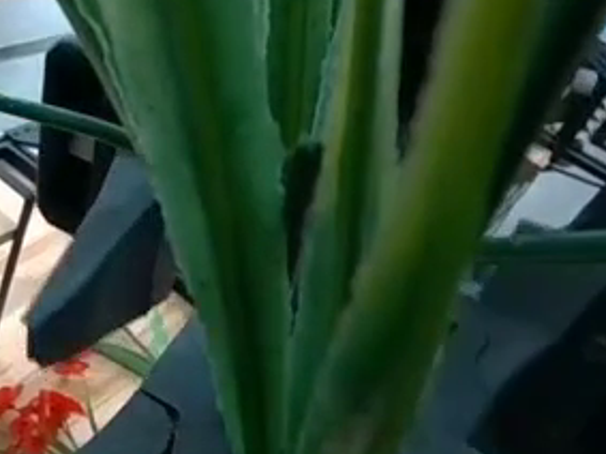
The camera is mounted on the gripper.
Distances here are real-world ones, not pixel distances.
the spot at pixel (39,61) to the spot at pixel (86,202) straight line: 2.811 m
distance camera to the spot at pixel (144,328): 0.660 m
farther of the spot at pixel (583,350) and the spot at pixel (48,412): the spot at pixel (48,412)
